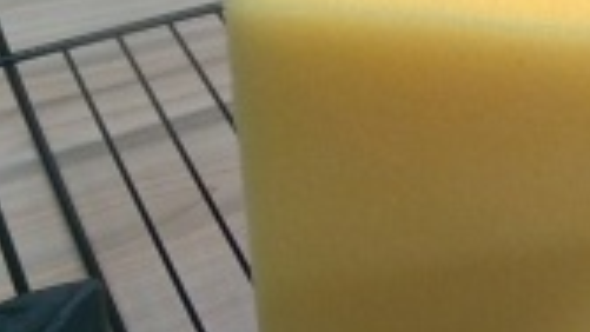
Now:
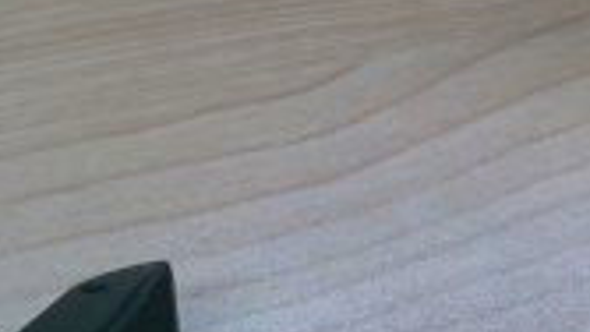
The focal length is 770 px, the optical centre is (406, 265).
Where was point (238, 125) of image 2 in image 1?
out of view
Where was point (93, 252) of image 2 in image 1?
out of view
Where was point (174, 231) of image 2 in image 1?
out of view
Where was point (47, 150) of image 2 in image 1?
out of view
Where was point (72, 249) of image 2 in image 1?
out of view
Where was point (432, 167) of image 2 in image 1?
out of view
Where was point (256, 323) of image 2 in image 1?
out of view
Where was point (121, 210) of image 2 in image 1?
out of view
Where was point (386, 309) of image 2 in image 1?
out of view
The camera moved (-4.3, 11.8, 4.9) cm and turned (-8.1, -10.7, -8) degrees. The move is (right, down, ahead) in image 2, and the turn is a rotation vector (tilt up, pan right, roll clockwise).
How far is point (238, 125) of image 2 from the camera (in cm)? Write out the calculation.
In image 1: out of view, so can't triangulate
Depth by eye: about 12.5 cm
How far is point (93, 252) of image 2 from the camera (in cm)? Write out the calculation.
In image 1: out of view, so can't triangulate
Depth by eye: about 11.4 cm
